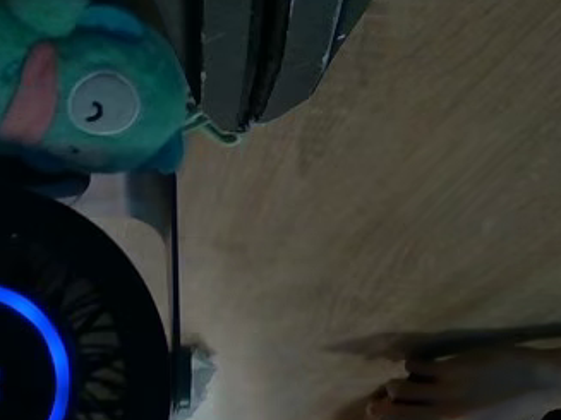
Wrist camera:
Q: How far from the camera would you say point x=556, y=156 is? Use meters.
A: 0.347 meters
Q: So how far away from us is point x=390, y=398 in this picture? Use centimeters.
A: 63.3 centimeters
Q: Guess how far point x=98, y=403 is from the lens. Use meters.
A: 0.237 meters
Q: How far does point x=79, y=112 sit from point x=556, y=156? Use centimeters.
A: 23.3 centimeters
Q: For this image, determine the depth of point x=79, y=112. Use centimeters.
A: 22.0 centimeters
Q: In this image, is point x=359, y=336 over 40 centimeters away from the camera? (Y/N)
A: Y
